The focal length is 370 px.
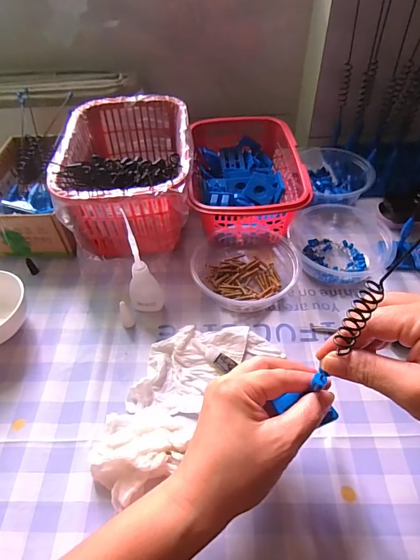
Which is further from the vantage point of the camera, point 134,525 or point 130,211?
point 130,211

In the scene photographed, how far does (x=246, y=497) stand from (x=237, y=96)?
2.205ft

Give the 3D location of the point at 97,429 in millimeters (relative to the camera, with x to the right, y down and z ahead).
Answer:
(-101, 134, 331)

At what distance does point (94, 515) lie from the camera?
29.1 cm

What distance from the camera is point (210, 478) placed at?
22.3 centimetres

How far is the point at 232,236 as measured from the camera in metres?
0.46

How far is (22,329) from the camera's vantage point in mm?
404

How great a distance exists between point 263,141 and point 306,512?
0.47 m

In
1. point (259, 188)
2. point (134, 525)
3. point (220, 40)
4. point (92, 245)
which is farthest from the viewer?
point (220, 40)

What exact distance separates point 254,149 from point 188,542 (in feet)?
1.66

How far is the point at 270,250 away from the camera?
464mm

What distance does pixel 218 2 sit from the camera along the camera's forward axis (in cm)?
66.1

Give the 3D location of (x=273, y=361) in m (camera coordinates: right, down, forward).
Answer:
(0.049, 0.064, 0.290)

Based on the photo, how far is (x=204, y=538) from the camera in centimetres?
22.3

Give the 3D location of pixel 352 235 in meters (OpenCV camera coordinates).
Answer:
(0.184, -0.058, 0.478)

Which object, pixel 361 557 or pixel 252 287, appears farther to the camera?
pixel 252 287

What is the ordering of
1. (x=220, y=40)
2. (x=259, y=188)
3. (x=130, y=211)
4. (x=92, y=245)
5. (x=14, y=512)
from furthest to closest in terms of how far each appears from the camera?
(x=220, y=40) > (x=259, y=188) > (x=92, y=245) > (x=130, y=211) > (x=14, y=512)

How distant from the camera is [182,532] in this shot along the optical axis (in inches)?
8.55

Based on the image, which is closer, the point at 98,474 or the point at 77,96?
the point at 98,474

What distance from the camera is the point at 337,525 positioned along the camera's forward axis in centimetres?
27.8

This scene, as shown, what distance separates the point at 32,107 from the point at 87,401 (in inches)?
17.57

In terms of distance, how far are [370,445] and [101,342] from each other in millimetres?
273

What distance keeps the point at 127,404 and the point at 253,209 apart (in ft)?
0.82
